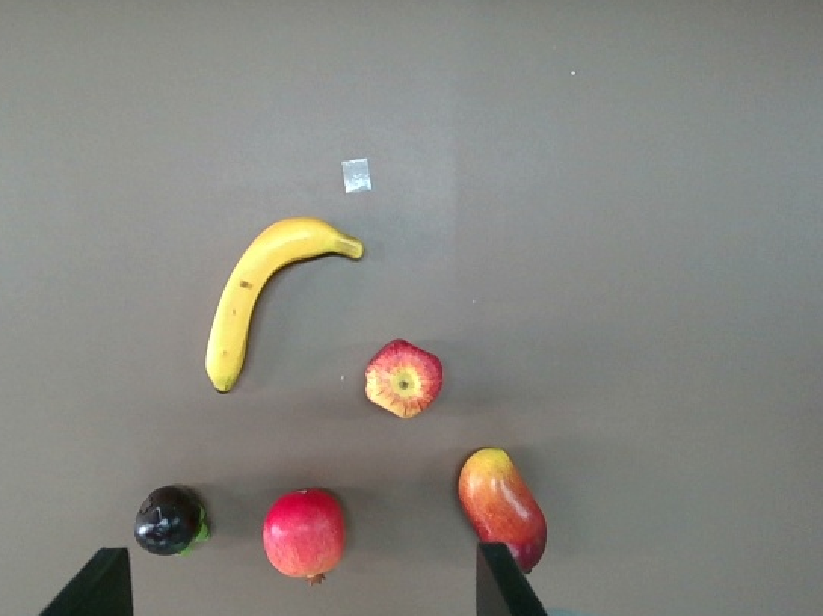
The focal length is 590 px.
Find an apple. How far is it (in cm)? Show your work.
Position in the image: (403, 376)
Opposite edges: (369, 362), (436, 396)
Size in pixels = sqrt((436 - 369)^2 + (396 - 362)^2) = 75 px
Actual size: about 6.5 cm
Distance from the camera = focal length * actual size / size in pixels = 590 * 6.5 / 75 = 51.1 cm
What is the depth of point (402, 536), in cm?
58.0
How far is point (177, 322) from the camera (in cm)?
56.3
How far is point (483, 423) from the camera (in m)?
0.564
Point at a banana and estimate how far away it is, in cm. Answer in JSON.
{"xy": [255, 293], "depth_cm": 52.7}
